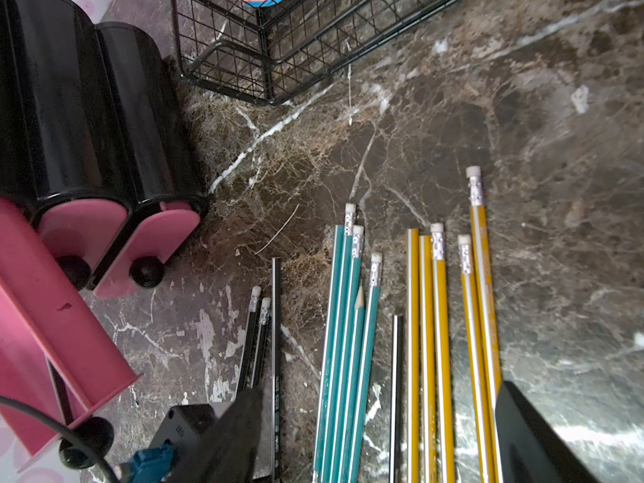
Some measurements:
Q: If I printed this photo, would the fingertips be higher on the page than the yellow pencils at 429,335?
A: No.
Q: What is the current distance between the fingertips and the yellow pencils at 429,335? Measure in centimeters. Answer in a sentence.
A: The separation between the fingertips and the yellow pencils at 429,335 measures 9.5 cm.
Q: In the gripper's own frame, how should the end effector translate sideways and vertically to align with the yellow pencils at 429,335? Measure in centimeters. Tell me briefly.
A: Shift 3.5 cm to the right and 4.6 cm down.
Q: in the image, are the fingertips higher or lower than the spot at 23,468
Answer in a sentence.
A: The fingertips are higher in the image.
